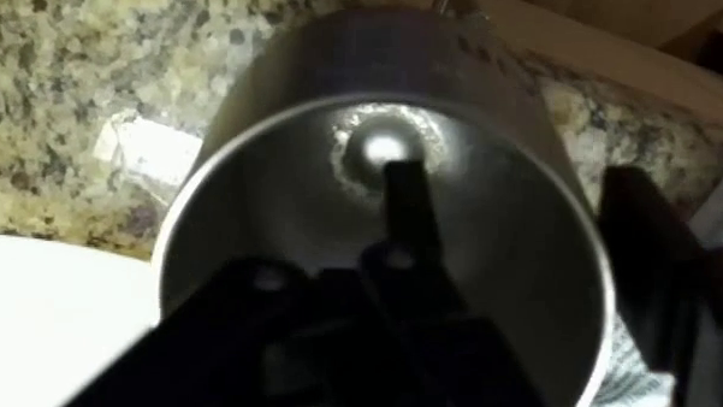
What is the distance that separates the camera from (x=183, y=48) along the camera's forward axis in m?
0.26

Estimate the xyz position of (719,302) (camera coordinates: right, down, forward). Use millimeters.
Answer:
(47, 13, 118)

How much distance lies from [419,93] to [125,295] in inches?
6.36

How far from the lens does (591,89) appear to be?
0.838 feet

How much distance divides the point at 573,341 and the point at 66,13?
172mm

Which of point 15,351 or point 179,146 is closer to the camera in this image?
point 179,146

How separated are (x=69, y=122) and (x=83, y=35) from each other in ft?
0.09

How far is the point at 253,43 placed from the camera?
0.26 meters

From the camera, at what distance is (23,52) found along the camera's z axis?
0.26 m

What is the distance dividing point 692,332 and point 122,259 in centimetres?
19.4

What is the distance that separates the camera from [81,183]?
275 millimetres

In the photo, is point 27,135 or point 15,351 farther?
point 15,351

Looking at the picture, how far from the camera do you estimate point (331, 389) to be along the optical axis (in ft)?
0.40

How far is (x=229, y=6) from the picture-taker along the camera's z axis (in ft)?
0.83

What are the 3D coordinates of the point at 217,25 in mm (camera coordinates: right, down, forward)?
(-42, -52, 255)

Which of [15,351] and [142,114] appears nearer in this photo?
[142,114]

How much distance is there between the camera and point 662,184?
260 millimetres

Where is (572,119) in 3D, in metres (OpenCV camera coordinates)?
(0.061, -0.024, 0.255)

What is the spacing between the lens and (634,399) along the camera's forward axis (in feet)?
0.81

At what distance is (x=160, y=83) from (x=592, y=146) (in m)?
0.13

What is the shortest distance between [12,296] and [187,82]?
93 millimetres
